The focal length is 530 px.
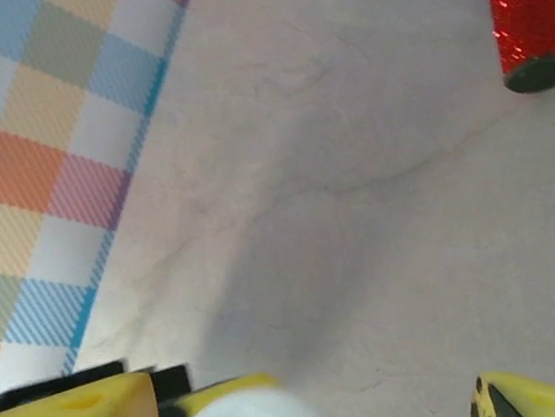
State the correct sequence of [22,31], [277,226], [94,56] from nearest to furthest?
[277,226] < [22,31] < [94,56]

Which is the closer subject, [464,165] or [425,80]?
[464,165]

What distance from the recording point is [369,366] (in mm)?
368

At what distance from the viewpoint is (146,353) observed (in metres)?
0.58

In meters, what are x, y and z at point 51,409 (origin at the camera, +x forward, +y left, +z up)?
(0.078, 0.033, -0.029)

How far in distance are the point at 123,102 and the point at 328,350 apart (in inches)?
20.11

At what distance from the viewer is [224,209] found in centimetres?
54.3

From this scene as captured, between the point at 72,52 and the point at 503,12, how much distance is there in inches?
22.44

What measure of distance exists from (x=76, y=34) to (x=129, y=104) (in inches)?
4.48

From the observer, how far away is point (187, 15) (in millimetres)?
723

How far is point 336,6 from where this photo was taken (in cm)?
49.6

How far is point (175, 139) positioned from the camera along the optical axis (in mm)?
656

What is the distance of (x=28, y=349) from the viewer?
719 mm

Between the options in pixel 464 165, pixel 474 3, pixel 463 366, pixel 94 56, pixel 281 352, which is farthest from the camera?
pixel 94 56

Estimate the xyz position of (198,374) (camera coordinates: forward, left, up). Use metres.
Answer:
(0.507, 0.075, -0.159)

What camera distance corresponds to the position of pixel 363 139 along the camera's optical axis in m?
0.43

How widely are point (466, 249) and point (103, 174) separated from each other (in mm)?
559

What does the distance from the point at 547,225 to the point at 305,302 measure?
0.20m

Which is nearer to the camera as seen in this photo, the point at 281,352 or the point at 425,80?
the point at 425,80

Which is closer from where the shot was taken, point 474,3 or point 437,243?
point 437,243

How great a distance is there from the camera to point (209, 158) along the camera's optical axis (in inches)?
23.23

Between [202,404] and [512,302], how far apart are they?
0.750 feet

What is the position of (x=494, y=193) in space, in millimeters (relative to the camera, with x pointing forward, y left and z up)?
(332, -140, 10)
